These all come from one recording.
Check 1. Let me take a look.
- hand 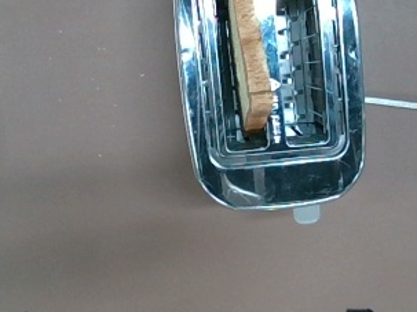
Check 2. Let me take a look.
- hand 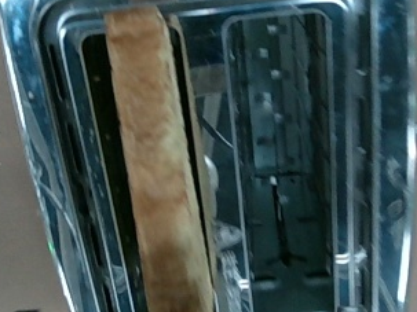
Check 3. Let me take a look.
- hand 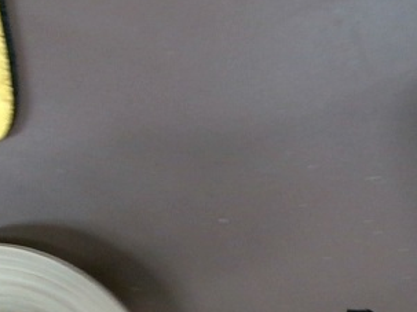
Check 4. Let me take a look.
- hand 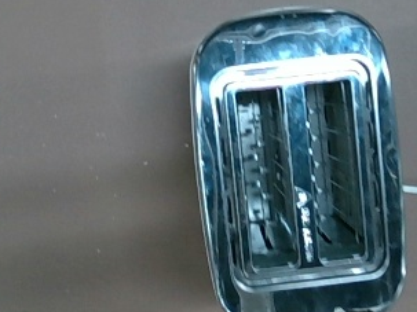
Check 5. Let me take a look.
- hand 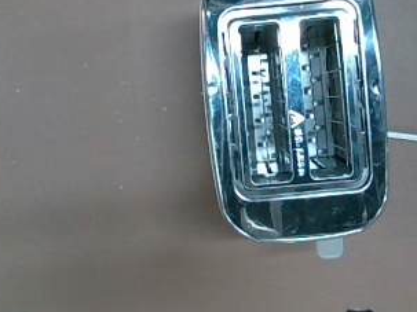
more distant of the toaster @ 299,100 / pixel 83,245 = pixel 83,245
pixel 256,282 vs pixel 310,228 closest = pixel 310,228
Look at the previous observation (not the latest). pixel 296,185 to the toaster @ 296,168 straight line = 1.2 cm
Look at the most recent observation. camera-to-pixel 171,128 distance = 64.7 cm
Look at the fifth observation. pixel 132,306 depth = 67.3 cm
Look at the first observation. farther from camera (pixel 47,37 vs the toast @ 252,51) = pixel 47,37
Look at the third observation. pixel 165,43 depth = 45.0 cm
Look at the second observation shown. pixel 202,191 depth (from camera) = 21.0 cm
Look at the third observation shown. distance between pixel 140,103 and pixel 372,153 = 20.1 cm
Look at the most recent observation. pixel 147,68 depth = 64.1 cm
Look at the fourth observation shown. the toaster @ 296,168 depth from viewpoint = 40.1 cm
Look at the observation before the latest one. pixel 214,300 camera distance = 60.0 cm
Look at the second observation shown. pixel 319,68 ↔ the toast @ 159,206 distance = 8.5 cm
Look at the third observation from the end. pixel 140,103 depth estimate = 45.8 cm
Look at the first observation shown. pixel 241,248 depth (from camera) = 66.1 cm
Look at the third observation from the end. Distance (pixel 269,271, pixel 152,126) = 16.1 cm
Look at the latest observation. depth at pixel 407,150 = 63.0 cm
